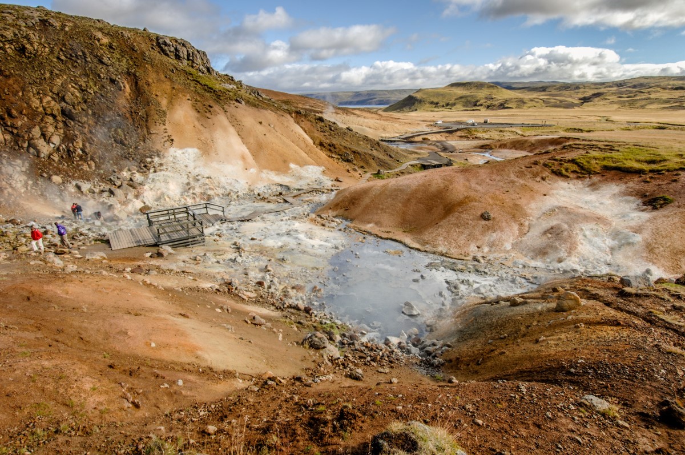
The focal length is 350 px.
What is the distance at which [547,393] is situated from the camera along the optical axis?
938 cm

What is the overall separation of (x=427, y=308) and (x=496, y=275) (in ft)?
18.5

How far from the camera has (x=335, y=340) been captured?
15477 mm

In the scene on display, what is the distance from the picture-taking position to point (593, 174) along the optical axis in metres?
29.4

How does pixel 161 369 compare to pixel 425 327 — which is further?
pixel 425 327

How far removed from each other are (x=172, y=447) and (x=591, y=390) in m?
10.3

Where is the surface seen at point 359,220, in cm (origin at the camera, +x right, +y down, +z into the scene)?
(151, -65, 3033)

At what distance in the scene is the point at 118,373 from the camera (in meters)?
9.02

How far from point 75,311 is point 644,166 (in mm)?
38308

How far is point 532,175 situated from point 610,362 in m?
23.4

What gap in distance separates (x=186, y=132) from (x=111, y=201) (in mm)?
12812

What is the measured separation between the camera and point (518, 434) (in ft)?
25.1

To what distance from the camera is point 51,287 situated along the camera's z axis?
12266mm

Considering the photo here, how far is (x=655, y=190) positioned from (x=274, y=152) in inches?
1425

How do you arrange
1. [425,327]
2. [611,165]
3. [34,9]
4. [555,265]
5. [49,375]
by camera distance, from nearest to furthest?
[49,375] < [425,327] < [555,265] < [611,165] < [34,9]

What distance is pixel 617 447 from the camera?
738cm

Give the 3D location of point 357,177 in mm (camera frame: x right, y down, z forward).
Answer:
(2045, -6790, 47156)

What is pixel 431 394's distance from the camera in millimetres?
9648

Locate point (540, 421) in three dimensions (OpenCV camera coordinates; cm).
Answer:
(462, 454, 816)

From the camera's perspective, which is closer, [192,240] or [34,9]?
[192,240]

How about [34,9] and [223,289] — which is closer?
[223,289]

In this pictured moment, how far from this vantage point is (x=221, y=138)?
3931 cm

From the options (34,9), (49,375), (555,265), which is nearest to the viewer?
(49,375)
